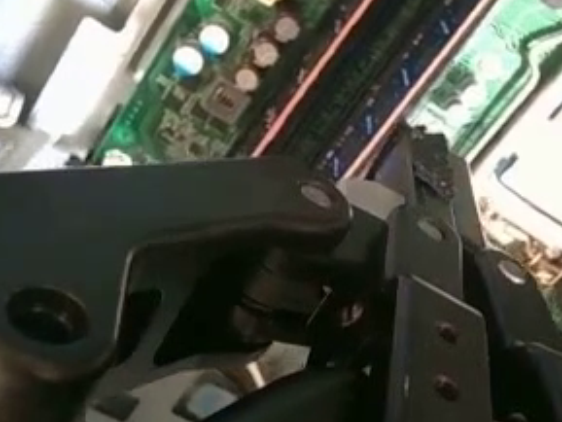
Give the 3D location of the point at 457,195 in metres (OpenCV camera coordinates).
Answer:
(0.033, -0.003, 0.140)

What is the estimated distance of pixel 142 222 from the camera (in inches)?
3.51

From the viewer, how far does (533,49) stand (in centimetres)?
21.1

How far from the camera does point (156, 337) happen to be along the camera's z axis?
0.099 meters

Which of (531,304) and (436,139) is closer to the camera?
(531,304)

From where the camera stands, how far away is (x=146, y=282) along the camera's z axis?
3.59 inches

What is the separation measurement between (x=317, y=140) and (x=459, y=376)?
0.148 metres

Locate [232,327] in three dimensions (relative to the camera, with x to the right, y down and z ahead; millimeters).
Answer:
(-6, 16, 108)

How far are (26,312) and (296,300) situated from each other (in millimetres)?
44

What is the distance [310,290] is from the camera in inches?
4.33

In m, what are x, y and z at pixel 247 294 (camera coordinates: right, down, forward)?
(-0.004, 0.012, 0.108)

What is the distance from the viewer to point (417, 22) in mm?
202

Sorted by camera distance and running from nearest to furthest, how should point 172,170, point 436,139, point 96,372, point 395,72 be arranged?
point 96,372 < point 172,170 < point 436,139 < point 395,72

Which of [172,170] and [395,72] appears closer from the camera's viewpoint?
[172,170]

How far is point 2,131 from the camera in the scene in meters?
0.235

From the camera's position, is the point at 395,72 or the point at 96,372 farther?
the point at 395,72

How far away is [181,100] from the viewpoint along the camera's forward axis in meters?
0.230

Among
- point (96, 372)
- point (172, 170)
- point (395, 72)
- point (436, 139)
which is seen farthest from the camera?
point (395, 72)

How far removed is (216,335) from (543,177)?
0.152 meters

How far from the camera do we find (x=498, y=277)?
4.61 inches

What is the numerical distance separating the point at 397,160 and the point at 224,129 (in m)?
0.093

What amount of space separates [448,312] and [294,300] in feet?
0.080

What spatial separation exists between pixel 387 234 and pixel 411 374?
0.035m
